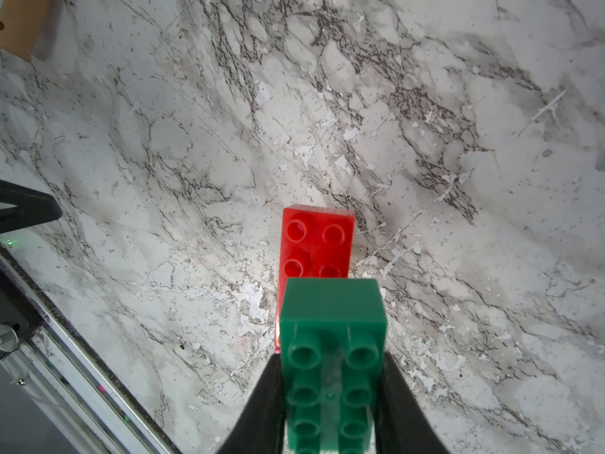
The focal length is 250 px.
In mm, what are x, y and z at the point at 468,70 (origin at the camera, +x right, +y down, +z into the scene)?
(131, -115, 189)

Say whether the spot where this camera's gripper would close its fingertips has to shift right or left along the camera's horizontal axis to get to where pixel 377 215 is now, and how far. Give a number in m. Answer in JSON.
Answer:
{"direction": "right", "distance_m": 0.057}

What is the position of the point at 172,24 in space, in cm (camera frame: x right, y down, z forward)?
(-11.2, -16.4, 22.9)

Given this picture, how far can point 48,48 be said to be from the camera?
0.836 ft

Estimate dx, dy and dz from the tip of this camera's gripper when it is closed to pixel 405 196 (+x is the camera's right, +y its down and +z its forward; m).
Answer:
(0.080, -0.074, 0.116)

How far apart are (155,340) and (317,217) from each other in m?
0.254

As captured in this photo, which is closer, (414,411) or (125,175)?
(414,411)

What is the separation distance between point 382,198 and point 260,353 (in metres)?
0.183

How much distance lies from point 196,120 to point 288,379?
0.747 feet

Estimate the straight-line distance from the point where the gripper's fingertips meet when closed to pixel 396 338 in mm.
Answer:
162

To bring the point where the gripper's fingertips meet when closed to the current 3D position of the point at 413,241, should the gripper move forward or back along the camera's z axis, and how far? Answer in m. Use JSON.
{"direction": "forward", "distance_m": 0.120}

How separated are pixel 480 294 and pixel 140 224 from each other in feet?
1.058

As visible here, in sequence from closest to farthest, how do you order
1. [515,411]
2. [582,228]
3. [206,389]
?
[582,228], [515,411], [206,389]

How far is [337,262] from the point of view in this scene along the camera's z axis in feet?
0.393

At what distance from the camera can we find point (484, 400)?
0.726ft

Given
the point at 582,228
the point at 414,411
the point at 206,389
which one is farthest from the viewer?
the point at 206,389

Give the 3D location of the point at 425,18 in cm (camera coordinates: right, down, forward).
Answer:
(9.6, -15.2, 19.1)

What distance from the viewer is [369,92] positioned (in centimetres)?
20.6

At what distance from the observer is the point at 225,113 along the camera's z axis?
231mm

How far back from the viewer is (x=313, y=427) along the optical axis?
0.064 meters

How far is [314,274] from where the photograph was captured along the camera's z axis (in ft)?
0.401

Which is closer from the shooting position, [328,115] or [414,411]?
[414,411]

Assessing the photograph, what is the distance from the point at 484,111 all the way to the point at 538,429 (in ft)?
0.883

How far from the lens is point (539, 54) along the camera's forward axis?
0.586 ft

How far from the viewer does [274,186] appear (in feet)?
0.760

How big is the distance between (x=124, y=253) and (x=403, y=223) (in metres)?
0.272
